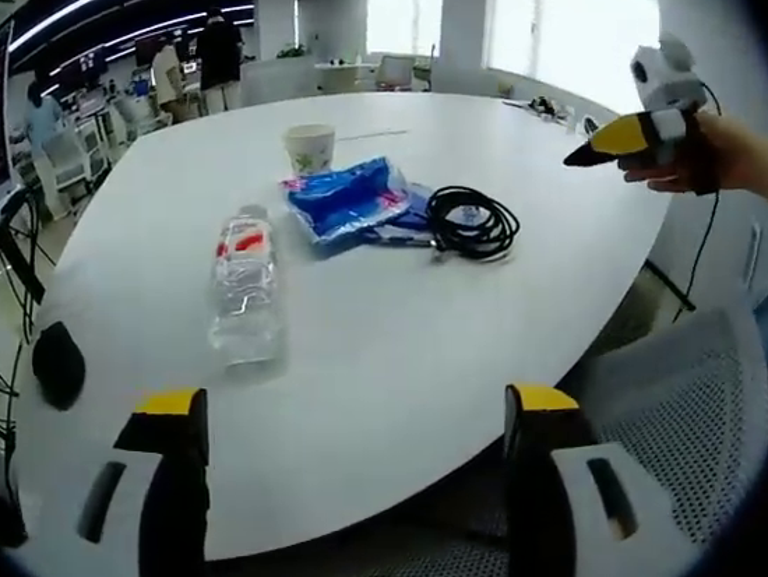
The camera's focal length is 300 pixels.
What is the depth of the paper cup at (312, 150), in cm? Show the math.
Real size ≈ 6.3 cm
Opposite edges: (286, 150), (333, 150)
Size in pixels = 333 − 286 = 47 px
Depth = focal length × real size / size in pixels = 300 × 6.3 / 47 = 40.2 cm
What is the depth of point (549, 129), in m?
0.92
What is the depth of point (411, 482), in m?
0.14
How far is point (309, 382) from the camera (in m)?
0.19
